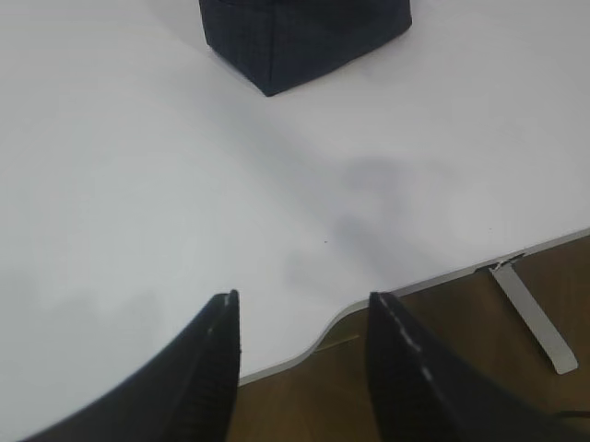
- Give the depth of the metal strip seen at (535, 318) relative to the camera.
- 1321 mm
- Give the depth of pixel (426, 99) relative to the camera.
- 589 mm
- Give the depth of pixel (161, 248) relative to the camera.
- 442 mm
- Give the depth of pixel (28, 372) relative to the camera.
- 367 mm
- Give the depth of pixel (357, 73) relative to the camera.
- 620 mm
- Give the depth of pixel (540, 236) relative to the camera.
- 466 mm
